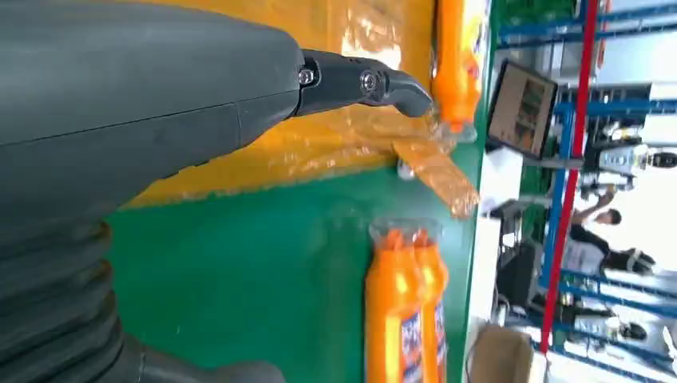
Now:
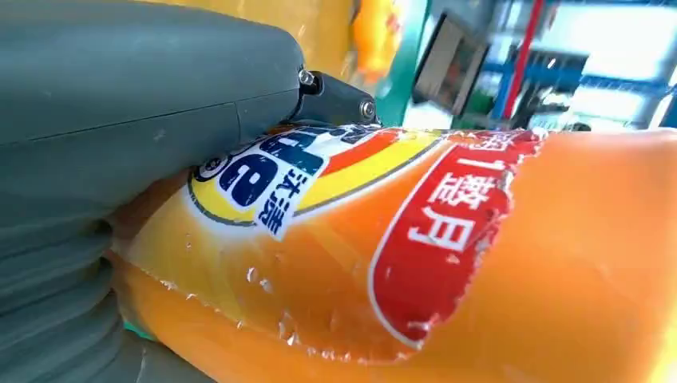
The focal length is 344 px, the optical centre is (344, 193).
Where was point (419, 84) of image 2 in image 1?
[492, 132]
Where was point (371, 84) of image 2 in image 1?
[456, 133]
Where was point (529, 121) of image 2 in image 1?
[599, 159]
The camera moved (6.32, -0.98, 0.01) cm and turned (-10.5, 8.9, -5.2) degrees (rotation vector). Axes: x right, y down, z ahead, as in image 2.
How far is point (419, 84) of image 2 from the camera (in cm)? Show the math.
Same point in image 1: (492, 132)
Lens distortion: small
With the camera's turn undone = (492, 132) rotated by (10.5, -8.9, 5.2) degrees = (445, 81)
Disparity in x = 445 − 419 = 26 px
Pixels from centre = 445 − 344 = 101 px
Depth = (focal length × move right − pixels from centre × move ahead) ÷ disparity = (344 × 6.32 − 101 × 0.01) ÷ 26 = (2174.08 − 1.01) ÷ 26 = 2173.07 ÷ 26 = 83.6 cm
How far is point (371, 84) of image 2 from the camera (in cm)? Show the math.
Same point in image 1: (456, 133)
Lens distortion: small
With the camera's turn undone = (456, 133) rotated by (10.5, -8.9, 5.2) degrees = (411, 77)
Disparity in x = 411 − 371 = 40 px
Pixels from centre = 411 − 344 = 67 px
Depth = (focal length × move right − pixels from centre × move ahead) ÷ disparity = (344 × 6.32 − 67 × 0.01) ÷ 40 = (2174.08 − 0.67) ÷ 40 = 2173.41 ÷ 40 = 54.3 cm
